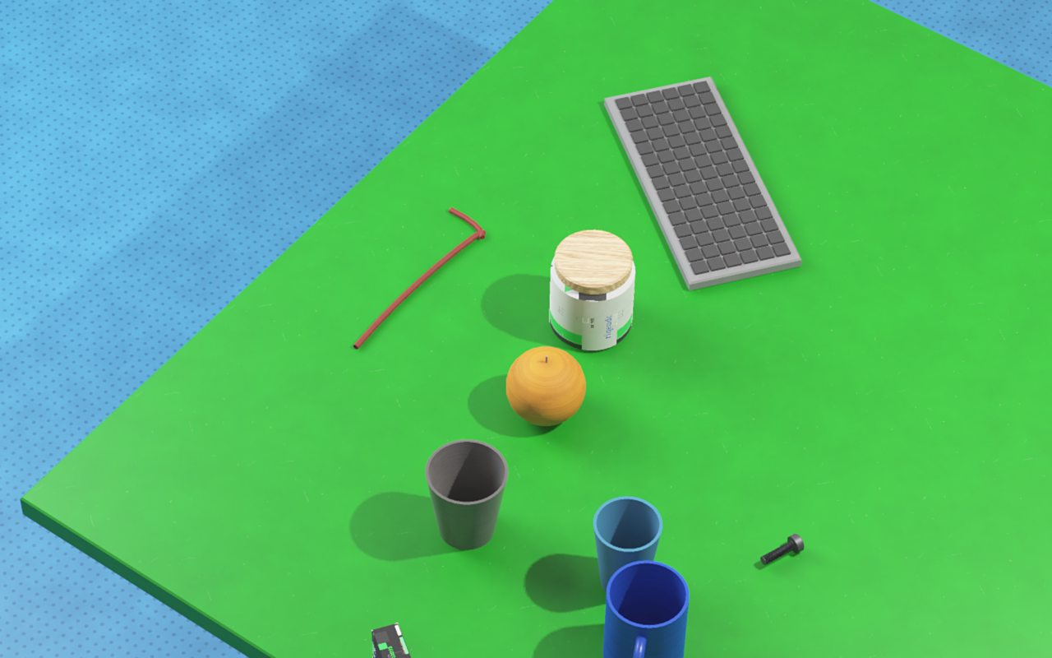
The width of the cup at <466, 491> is 0.07 metres.
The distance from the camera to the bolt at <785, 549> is 2.97 metres.
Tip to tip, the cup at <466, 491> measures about 0.11 metres.
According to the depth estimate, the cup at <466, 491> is 3.00 metres from the camera.
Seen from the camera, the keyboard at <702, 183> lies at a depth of 3.30 metres.
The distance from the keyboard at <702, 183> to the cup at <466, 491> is 0.51 metres.
